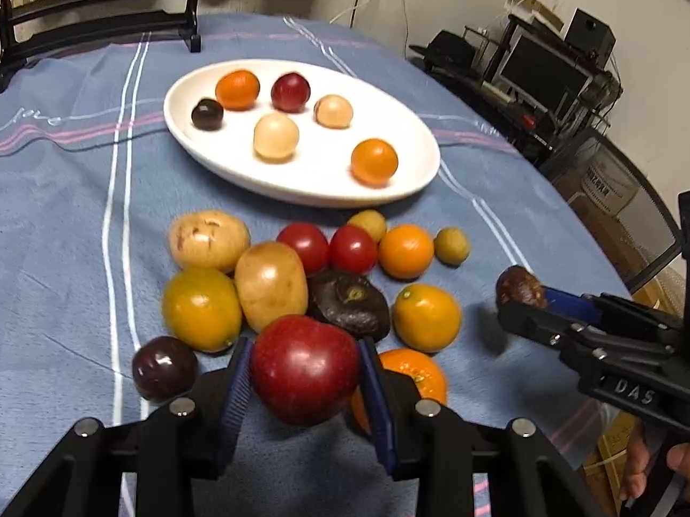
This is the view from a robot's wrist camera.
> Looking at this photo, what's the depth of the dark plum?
12.5cm
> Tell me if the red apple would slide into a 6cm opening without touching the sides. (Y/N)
Y
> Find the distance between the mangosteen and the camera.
15.5cm
